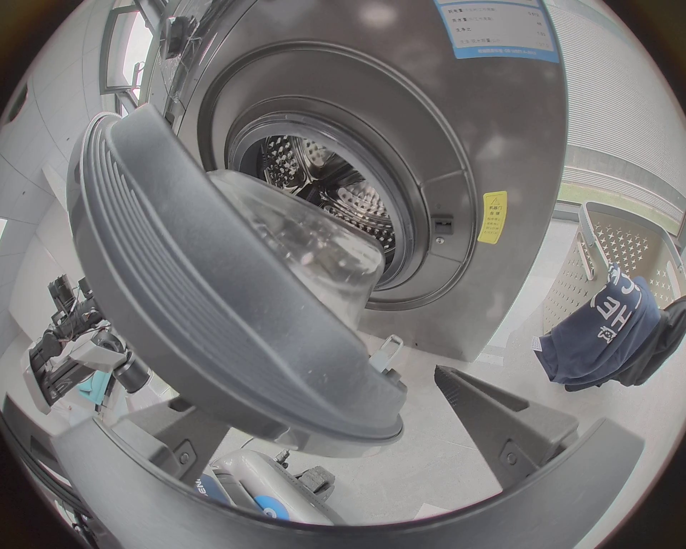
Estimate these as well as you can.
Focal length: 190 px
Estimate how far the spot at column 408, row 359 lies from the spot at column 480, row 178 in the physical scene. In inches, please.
roughly 21.2in
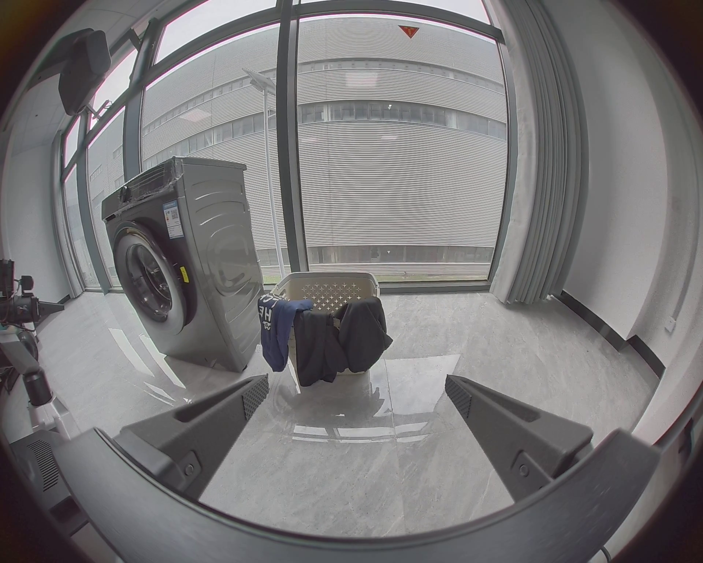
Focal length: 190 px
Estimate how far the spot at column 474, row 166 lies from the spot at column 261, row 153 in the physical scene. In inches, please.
roughly 54.2in
